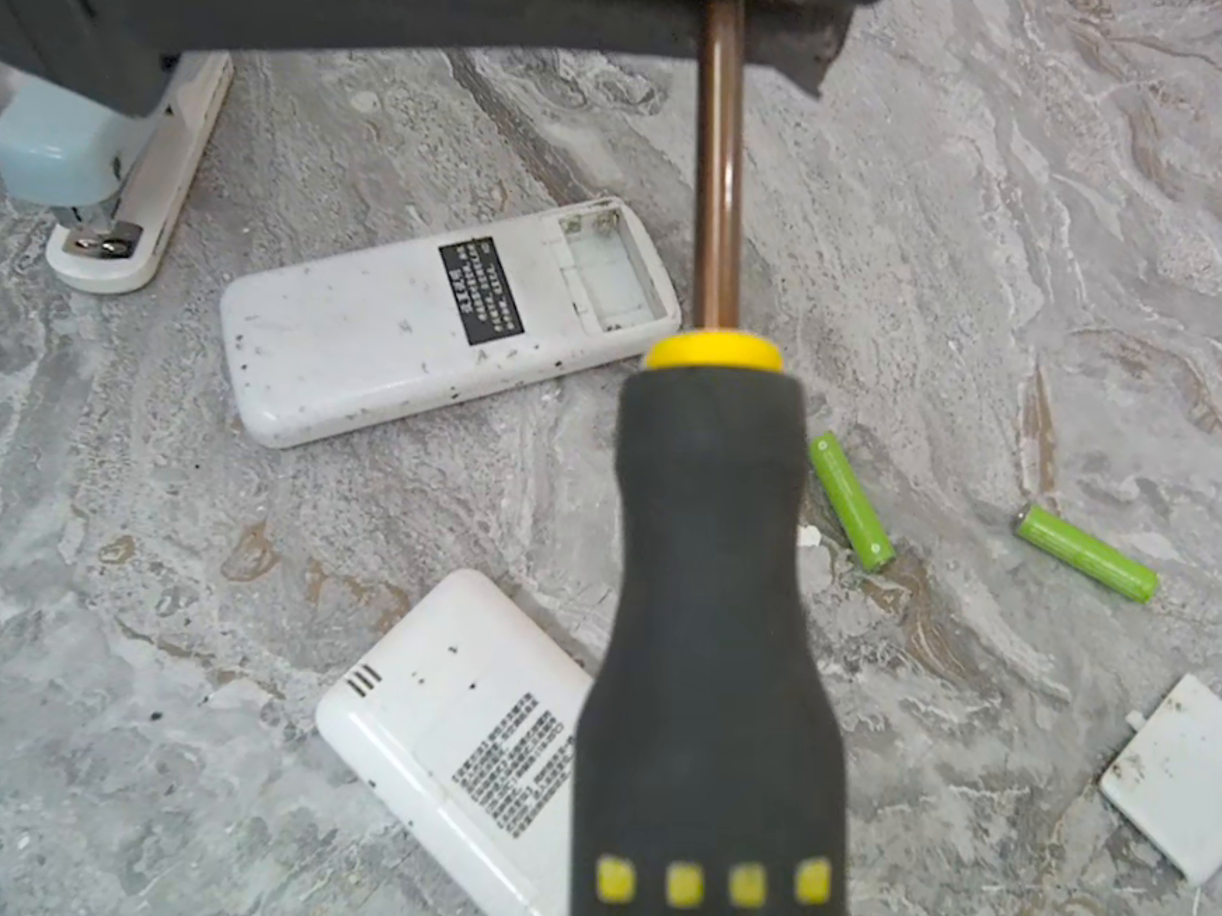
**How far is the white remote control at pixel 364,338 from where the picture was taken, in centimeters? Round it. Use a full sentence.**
Along the camera's viewing axis, the white remote control at pixel 364,338 is 27 centimeters out.

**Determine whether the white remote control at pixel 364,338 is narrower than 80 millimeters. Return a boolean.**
true

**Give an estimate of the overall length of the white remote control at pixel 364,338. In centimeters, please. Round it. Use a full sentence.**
Along its longest axis, the white remote control at pixel 364,338 measures 13 centimeters.

